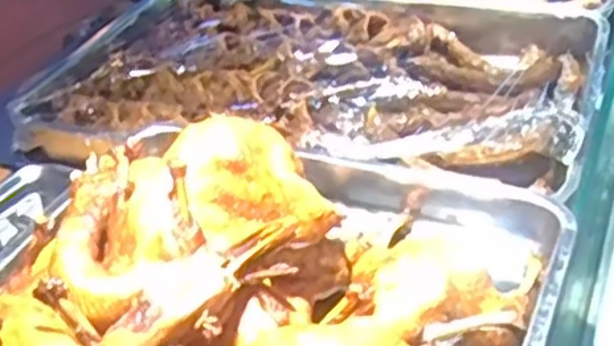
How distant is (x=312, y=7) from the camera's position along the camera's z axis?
112.0cm

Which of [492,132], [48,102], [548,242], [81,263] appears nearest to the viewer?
[81,263]

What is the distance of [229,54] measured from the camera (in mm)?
1037

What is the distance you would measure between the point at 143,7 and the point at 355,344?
0.844 metres

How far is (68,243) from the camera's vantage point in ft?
1.702

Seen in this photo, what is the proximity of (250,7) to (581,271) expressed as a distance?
58.5 centimetres

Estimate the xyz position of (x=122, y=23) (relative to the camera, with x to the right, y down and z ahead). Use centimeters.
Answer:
(-24.8, -20.2, 114.1)

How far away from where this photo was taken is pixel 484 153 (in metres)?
0.775

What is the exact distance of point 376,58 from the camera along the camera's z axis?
101.3 cm

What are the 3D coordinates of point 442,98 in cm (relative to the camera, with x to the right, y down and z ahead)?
(14.8, -8.1, 92.3)

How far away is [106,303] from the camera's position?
1.611 feet

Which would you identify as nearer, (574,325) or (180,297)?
(180,297)

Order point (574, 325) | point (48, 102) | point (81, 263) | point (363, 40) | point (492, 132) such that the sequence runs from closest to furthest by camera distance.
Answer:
point (81, 263) → point (574, 325) → point (492, 132) → point (48, 102) → point (363, 40)

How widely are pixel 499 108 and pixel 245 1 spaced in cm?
45.5

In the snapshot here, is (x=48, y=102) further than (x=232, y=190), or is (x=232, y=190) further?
(x=48, y=102)

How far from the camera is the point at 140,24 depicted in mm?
1132

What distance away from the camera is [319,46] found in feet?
3.360

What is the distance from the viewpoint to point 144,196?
0.539 meters

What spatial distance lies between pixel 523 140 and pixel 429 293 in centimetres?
30.3

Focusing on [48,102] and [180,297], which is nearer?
[180,297]

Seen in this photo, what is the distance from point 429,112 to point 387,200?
0.690ft

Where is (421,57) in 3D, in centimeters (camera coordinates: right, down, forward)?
(13.7, -13.9, 101.8)

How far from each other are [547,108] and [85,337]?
1.707 feet
